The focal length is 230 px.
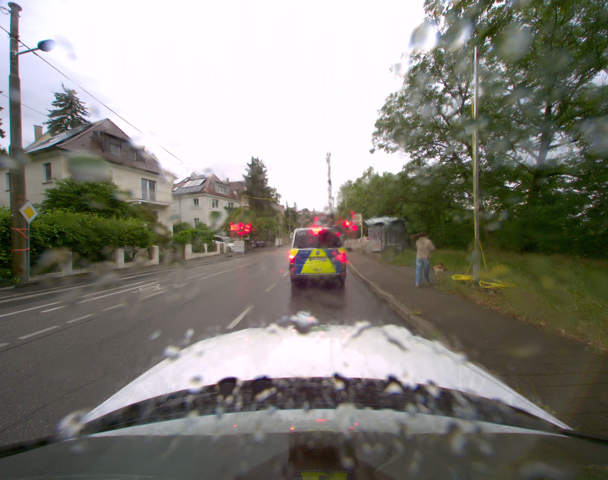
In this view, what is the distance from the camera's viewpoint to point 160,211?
23255mm

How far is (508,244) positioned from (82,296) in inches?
663

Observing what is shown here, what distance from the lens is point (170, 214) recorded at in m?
24.3

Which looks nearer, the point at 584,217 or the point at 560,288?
the point at 560,288

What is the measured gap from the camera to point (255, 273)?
10.7 meters

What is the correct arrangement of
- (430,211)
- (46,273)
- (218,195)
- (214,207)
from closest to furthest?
1. (46,273)
2. (430,211)
3. (218,195)
4. (214,207)

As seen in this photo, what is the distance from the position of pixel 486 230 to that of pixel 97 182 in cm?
2351

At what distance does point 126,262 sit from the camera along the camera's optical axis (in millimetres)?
12305

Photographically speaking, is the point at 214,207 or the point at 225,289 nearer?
the point at 225,289

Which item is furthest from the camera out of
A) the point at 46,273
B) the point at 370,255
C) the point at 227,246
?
the point at 227,246

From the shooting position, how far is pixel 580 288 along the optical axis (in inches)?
179

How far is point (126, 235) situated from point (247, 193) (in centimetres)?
3330

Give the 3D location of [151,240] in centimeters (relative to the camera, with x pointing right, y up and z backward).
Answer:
(-954, -9, -1387)

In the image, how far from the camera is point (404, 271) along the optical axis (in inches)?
378

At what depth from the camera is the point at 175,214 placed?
36.3 meters

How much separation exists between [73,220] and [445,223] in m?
21.5

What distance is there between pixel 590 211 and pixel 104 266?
22.3 metres

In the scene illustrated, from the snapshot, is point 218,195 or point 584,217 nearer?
point 584,217

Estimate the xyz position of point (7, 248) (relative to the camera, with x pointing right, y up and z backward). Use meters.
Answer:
(-10.17, -0.31, -7.69)

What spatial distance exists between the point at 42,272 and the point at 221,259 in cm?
995

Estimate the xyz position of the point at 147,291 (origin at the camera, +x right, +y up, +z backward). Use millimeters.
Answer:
(-4914, -1583, -6937)

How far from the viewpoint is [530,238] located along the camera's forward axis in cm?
1149

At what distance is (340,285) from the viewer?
7.06 meters
